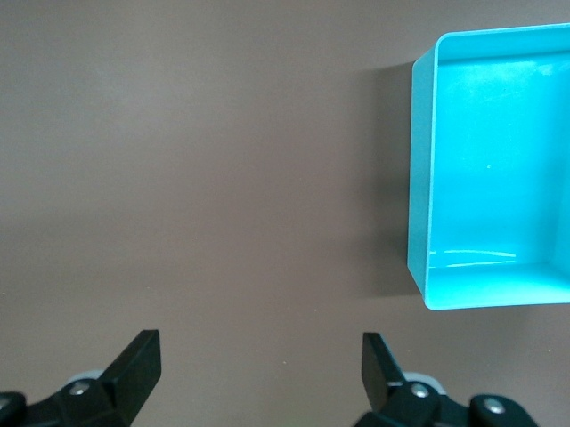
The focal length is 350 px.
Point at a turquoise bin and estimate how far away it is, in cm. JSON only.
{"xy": [499, 178], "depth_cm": 48.7}
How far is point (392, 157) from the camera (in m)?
0.485
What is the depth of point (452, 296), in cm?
45.1
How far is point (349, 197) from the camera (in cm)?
50.1
